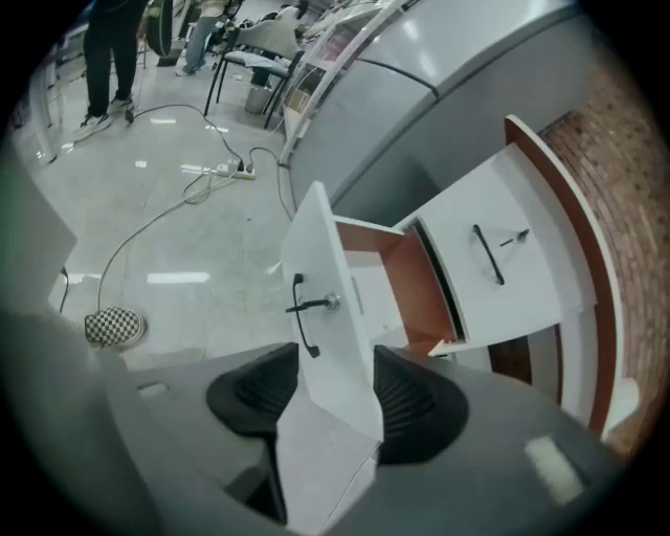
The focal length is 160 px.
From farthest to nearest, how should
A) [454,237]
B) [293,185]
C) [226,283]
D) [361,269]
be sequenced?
1. [293,185]
2. [226,283]
3. [361,269]
4. [454,237]

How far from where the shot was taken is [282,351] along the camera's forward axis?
3.23 inches

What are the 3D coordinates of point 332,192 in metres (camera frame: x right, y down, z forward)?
(-0.017, -0.259, 0.505)

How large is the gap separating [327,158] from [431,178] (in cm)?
42.2

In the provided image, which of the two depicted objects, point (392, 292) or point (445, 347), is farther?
point (392, 292)

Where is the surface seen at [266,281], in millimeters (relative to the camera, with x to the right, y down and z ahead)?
(-262, 47, 558)

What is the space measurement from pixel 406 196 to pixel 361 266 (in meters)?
0.441

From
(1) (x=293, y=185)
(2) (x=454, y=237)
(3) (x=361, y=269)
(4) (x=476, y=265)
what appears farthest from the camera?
(1) (x=293, y=185)

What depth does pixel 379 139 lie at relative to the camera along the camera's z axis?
33.9 centimetres

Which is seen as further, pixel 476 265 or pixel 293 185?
pixel 293 185

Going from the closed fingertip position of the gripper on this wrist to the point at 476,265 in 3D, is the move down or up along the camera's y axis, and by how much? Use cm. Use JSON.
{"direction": "up", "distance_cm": 5.9}

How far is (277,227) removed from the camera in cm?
67.6

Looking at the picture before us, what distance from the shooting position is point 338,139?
0.473m

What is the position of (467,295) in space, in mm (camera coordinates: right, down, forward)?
(243, 51, 246)

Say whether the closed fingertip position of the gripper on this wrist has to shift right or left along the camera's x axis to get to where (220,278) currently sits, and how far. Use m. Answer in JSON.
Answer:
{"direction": "left", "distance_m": 0.389}

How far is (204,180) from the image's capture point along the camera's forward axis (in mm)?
538

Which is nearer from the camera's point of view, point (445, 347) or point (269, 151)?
point (445, 347)

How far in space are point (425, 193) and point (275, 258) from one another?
71.0cm

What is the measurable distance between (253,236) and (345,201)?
390 millimetres

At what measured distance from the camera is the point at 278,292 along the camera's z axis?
1.864 ft

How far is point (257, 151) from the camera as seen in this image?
2.594ft

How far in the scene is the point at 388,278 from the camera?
1.437 ft

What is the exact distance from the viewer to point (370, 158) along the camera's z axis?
1.277 feet

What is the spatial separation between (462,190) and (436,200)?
5.9cm

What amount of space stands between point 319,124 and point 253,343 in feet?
3.038

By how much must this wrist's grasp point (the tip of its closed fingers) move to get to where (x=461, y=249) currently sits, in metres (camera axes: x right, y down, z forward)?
(0.242, -0.089, 0.150)

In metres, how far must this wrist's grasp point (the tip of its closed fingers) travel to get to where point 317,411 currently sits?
0.563
